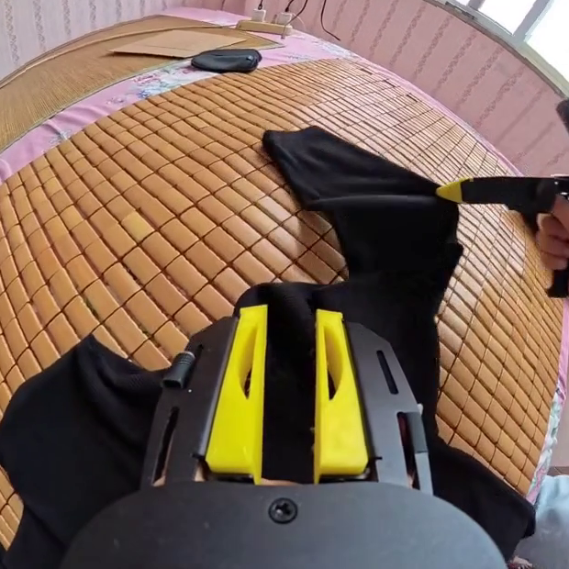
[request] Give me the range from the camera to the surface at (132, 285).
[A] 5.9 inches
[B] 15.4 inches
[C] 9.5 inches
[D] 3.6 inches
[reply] [C] 9.5 inches
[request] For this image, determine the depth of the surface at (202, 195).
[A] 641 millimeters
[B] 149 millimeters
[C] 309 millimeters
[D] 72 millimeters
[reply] [C] 309 millimeters
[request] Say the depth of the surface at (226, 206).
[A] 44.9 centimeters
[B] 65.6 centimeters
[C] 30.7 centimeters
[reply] [C] 30.7 centimeters
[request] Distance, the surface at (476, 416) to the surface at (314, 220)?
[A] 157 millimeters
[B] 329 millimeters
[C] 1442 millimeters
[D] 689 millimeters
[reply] [B] 329 millimeters
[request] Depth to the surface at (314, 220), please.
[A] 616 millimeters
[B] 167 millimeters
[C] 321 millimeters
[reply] [C] 321 millimeters
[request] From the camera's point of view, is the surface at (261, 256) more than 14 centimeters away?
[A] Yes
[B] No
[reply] [A] Yes
